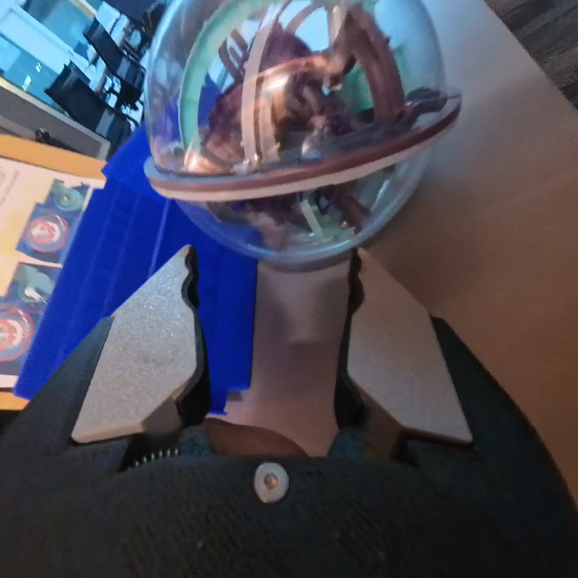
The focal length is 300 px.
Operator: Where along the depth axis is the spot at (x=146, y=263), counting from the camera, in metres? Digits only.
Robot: 0.383
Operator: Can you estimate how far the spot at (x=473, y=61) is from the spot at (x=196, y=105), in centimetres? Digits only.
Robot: 20.8
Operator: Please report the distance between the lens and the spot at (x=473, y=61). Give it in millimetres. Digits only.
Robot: 204
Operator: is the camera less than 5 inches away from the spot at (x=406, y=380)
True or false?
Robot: True
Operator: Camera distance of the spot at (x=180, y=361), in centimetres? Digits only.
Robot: 7.5
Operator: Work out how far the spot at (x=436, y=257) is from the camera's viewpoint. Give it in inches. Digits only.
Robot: 7.0
